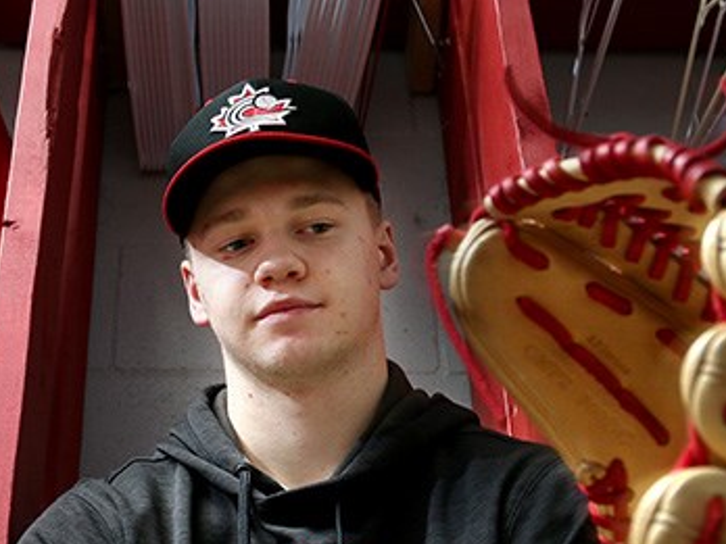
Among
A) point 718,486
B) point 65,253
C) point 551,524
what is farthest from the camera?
point 65,253

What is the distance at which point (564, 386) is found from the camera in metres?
1.00

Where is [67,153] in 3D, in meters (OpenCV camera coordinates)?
(-0.33, -0.13, 1.59)

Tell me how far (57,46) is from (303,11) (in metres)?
0.37

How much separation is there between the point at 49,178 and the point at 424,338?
1.86 ft

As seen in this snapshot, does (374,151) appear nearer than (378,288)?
No

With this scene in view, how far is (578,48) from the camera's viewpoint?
195 centimetres

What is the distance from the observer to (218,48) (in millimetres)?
1800

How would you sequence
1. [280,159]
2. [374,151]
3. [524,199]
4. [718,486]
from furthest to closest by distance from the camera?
[374,151]
[280,159]
[524,199]
[718,486]

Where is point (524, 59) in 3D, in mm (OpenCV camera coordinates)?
(170, -225, 1543)

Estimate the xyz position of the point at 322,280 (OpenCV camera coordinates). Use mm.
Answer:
(-35, 7, 1235)

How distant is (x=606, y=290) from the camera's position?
3.26 ft

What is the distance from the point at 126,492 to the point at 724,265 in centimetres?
65

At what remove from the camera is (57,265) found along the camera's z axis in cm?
150

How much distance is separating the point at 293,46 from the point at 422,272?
33 cm

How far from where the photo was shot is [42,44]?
1518mm

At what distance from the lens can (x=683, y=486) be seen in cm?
66

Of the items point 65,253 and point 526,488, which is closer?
point 526,488

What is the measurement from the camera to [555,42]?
211cm

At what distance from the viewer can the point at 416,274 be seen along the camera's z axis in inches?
73.7

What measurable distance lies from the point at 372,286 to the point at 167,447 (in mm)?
231

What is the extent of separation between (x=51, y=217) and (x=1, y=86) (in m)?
0.61

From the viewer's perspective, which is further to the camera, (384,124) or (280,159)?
(384,124)
